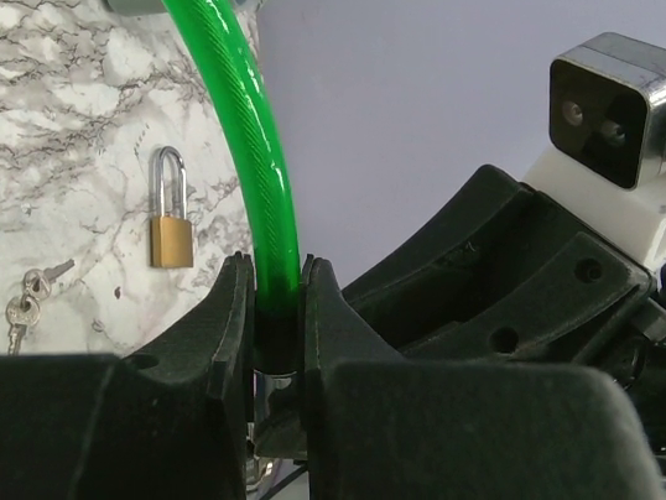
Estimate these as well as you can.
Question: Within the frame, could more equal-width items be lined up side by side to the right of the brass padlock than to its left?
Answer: yes

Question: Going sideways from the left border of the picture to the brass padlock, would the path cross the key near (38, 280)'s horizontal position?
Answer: yes

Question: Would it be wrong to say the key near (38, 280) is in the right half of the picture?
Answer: yes

